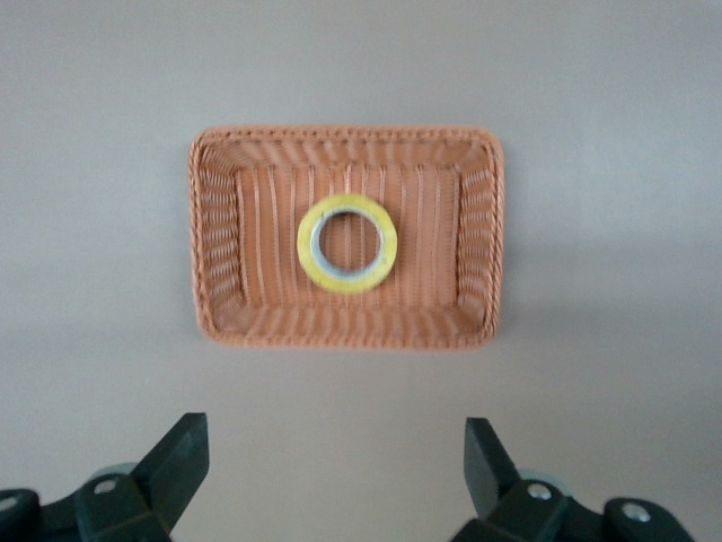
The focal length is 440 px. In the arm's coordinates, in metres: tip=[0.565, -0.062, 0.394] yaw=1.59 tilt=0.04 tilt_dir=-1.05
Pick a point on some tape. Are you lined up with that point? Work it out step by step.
Tape: at (334, 279)
Where the gripper would land: (367, 292)
Gap right in the image ≈ -0.036 m
Gap up in the image ≈ 0.023 m
Image right, in the arm's axes = (cos(yaw), sin(yaw)) = (cos(1.59), sin(1.59)) = (-0.019, 1.000)
Image up, in the arm's axes = (-sin(yaw), cos(yaw)) = (-1.000, -0.019)
Move = gap right · image right + gap up · image up = -0.036 · (-0.019, 1.000) + 0.023 · (-1.000, -0.019) = (-0.022, -0.036) m
Goal = tip + move = (0.565, -0.062) + (-0.022, -0.036) = (0.543, -0.098) m
Distance to move = √((-0.022)² + (-0.036)²) = 0.042 m
Lined up (within 0.02 m)? 0.042 ≥ 0.02, so no
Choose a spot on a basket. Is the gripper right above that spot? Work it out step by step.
Basket: at (256, 177)
Where the gripper would land: (367, 292)
Gap right in the image ≈ -0.133 m
Gap up in the image ≈ 0.143 m
Image right, in the arm's axes = (cos(yaw), sin(yaw)) = (cos(1.59), sin(1.59)) = (-0.019, 1.000)
Image up, in the arm's axes = (-sin(yaw), cos(yaw)) = (-1.000, -0.019)
Move = gap right · image right + gap up · image up = -0.133 · (-0.019, 1.000) + 0.143 · (-1.000, -0.019) = (-0.140, -0.136) m
Goal = tip + move = (0.565, -0.062) + (-0.140, -0.136) = (0.425, -0.198) m
Distance to move = √((-0.140)² + (-0.136)²) = 0.195 m
Lined up (within 0.02 m)? 0.195 ≥ 0.02, so no
